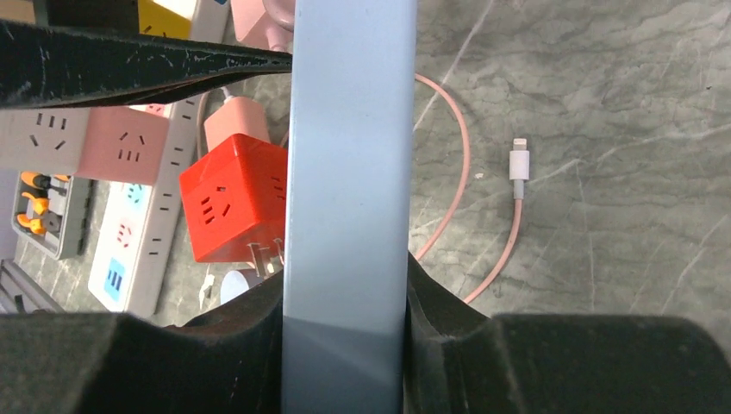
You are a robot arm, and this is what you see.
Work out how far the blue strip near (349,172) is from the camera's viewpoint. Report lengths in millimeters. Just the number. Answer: 76
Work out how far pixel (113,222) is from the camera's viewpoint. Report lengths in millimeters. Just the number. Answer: 352
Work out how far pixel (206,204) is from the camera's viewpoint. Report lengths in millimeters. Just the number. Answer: 221
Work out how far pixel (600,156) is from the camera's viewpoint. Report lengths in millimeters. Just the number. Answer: 167
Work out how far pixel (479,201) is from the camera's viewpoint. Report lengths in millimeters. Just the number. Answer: 195
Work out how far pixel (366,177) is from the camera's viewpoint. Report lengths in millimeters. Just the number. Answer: 76
